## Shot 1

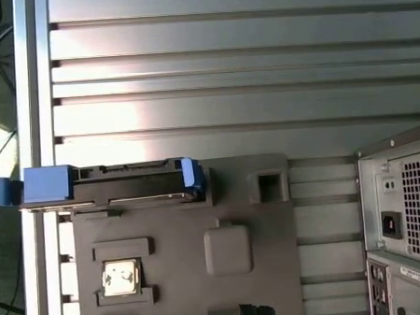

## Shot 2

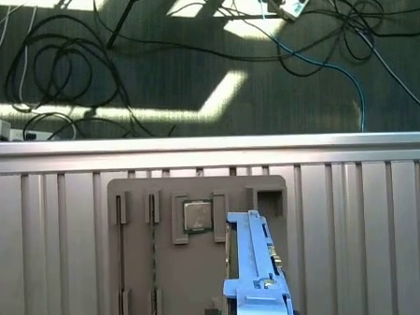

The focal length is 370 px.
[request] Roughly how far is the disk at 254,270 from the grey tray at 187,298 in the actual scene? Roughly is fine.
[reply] Around 29cm.
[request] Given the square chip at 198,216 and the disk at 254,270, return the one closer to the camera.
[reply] The disk.
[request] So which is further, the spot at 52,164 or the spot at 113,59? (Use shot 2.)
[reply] The spot at 113,59.
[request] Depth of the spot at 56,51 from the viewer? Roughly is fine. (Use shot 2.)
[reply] Around 130cm.
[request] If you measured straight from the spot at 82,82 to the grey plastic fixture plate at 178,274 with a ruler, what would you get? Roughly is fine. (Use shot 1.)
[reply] Around 22cm.
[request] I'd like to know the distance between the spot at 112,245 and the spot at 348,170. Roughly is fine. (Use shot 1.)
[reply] Around 25cm.
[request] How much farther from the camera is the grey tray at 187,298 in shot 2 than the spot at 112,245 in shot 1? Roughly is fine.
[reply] 6cm.
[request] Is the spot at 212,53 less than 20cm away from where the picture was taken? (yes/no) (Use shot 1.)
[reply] No.
